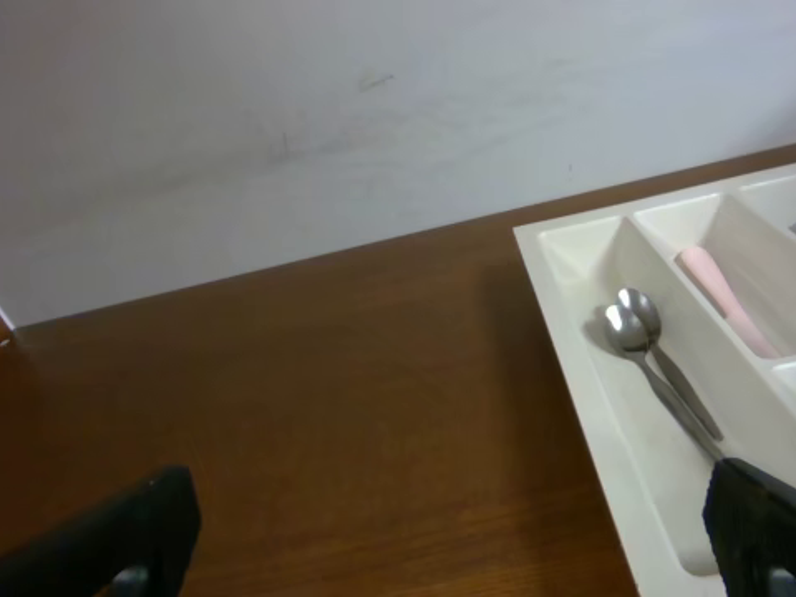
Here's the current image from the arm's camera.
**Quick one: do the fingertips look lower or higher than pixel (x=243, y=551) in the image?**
higher

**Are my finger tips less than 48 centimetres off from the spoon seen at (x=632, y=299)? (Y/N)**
Y

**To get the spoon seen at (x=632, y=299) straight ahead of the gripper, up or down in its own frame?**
down

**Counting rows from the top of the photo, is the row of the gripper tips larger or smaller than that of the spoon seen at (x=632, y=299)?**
larger

